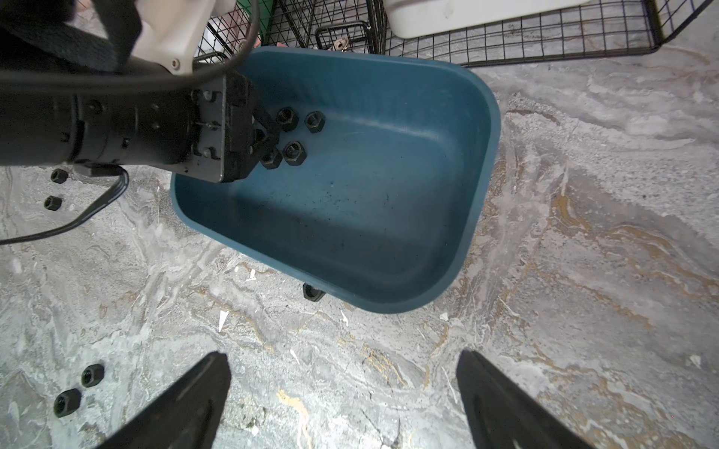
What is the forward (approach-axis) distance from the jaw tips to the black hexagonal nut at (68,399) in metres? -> Around 0.094m.
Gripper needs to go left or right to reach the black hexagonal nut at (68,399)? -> Left.
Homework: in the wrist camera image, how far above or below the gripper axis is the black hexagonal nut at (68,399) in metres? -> Down by 0.189m.
